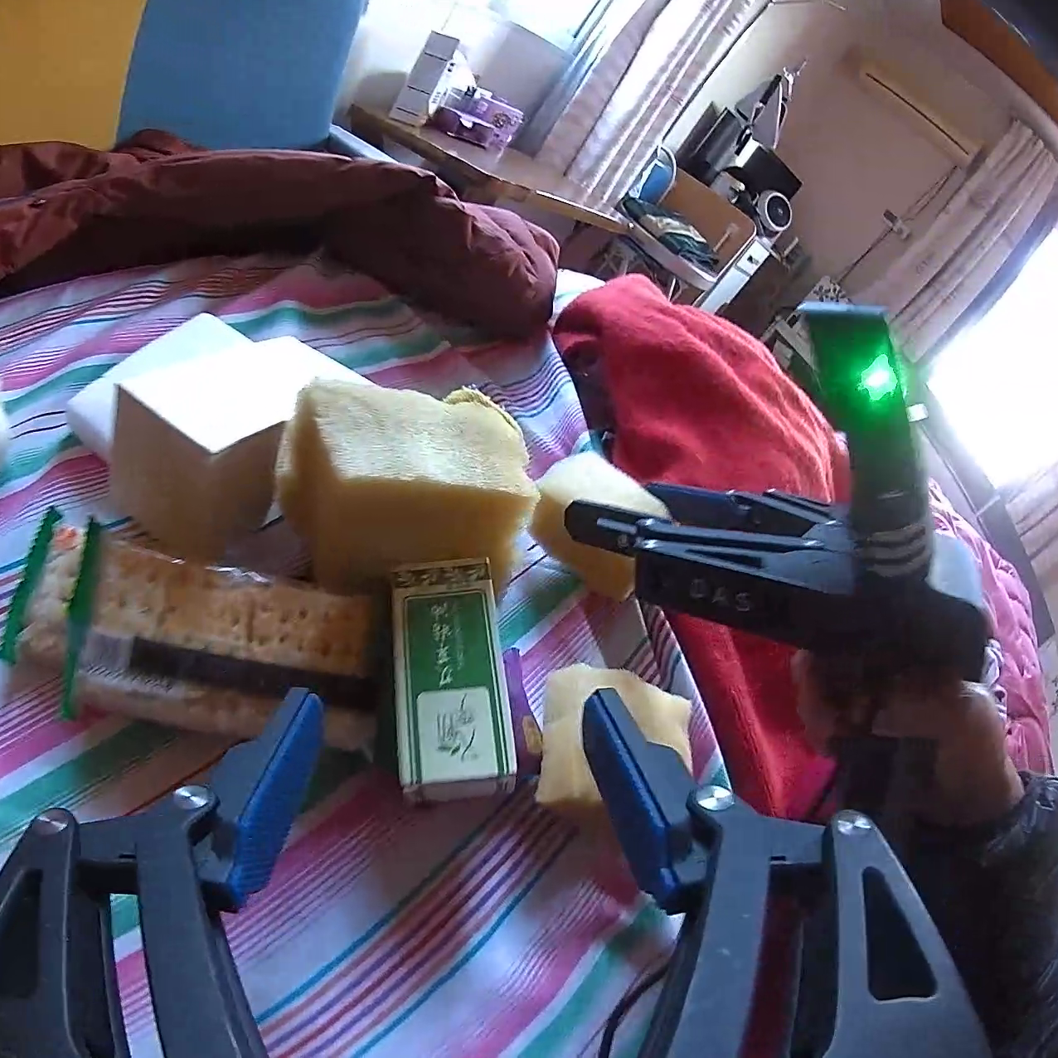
From the camera's angle, does the cracker pack at 200,636 head right if it's pushed at the big yellow sponge at 399,478? Yes
Sweeping your gaze from the left side of the picture, which of the cracker pack at 200,636 or the big yellow sponge at 399,478 would you notice later? The big yellow sponge
